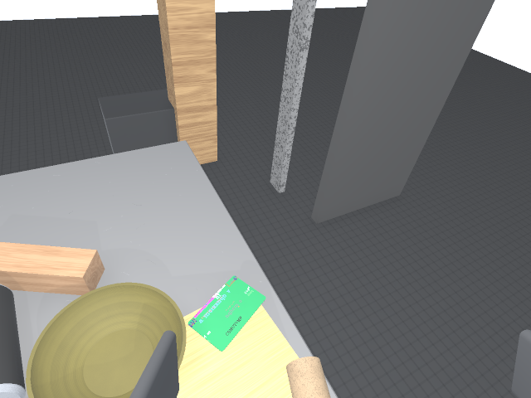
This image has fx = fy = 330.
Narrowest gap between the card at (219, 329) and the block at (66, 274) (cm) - 12.4 centimetres
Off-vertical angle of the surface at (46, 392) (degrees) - 38°
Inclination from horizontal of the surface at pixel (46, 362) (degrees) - 52°
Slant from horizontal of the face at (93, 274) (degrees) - 90°
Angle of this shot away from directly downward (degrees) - 47°
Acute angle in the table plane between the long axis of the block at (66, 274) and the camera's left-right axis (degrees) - 2°
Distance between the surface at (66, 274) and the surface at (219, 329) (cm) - 18.4 centimetres
